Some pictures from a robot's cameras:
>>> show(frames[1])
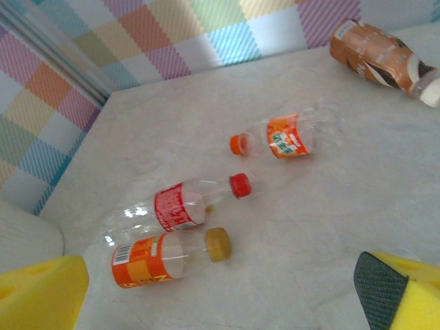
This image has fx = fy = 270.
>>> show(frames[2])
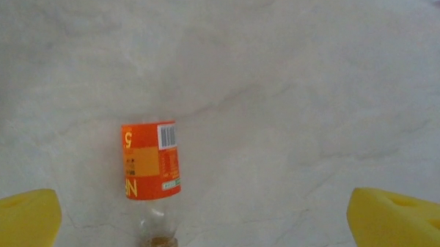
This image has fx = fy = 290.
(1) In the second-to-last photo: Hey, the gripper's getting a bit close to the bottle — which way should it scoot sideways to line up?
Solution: right
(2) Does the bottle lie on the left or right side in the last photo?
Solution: left
